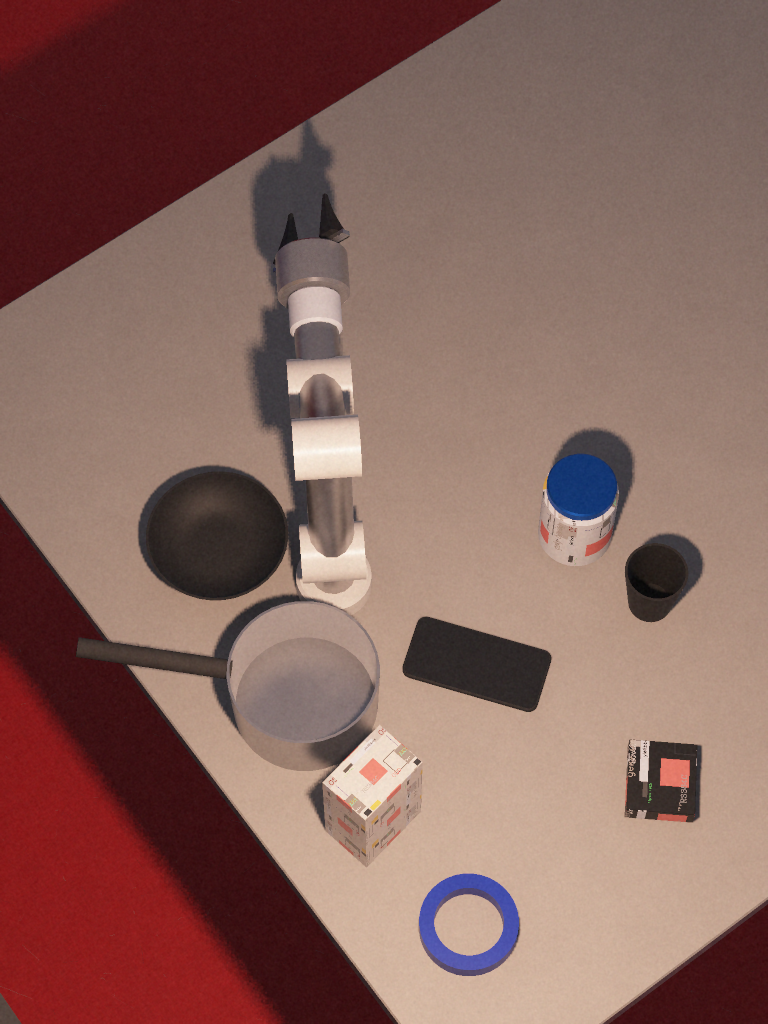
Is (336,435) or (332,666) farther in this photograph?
(332,666)

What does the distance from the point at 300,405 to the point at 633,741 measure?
529 mm

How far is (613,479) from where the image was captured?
2.961 metres

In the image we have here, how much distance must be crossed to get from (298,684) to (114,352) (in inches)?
19.41

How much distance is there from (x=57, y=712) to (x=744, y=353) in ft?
3.917

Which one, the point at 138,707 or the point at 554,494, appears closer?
the point at 554,494

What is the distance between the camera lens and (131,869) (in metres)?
3.688

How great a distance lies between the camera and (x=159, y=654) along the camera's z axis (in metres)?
2.897

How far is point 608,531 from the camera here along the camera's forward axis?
3.010m

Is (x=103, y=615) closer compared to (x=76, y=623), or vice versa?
(x=103, y=615)

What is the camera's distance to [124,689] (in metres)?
3.806

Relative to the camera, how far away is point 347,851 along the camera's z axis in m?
2.912

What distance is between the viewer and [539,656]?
300.4 cm

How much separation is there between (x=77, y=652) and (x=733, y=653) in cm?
75.0

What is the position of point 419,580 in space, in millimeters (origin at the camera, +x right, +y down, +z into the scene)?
(41, 80, 3055)

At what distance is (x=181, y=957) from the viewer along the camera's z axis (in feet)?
11.916

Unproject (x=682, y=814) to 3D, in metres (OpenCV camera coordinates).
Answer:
(0.330, 0.335, 2.903)
